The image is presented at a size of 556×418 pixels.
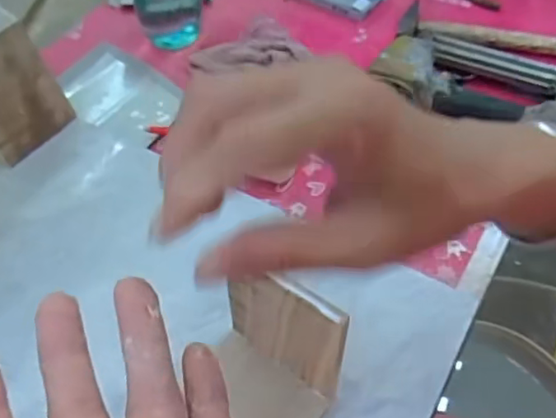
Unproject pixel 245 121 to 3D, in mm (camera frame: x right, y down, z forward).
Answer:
(-11, -29, 199)

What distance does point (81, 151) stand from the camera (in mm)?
574

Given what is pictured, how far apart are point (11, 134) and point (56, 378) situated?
411mm

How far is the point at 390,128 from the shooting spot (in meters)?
0.197

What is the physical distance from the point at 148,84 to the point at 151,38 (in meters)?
0.093

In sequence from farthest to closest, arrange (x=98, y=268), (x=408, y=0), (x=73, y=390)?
(x=408, y=0) → (x=98, y=268) → (x=73, y=390)

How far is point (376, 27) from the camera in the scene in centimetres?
71.2

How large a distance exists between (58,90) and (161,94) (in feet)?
0.364

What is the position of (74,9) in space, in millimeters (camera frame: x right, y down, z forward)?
(-278, -272, 790)

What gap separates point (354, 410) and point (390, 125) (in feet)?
0.905

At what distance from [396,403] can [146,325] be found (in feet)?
0.865

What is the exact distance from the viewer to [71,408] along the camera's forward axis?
0.201 meters

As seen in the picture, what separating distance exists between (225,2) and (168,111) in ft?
0.712

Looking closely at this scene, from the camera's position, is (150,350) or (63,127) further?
(63,127)

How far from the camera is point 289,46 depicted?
659 mm

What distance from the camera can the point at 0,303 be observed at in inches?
18.33

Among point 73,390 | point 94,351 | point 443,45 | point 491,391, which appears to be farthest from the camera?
point 491,391

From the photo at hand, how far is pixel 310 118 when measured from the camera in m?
0.196

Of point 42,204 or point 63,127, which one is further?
point 63,127

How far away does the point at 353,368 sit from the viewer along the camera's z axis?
439 mm

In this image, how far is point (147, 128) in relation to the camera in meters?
0.602

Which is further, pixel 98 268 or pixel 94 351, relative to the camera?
pixel 98 268

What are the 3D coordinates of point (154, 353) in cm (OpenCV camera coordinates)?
(-4.3, 5.0, 20.5)
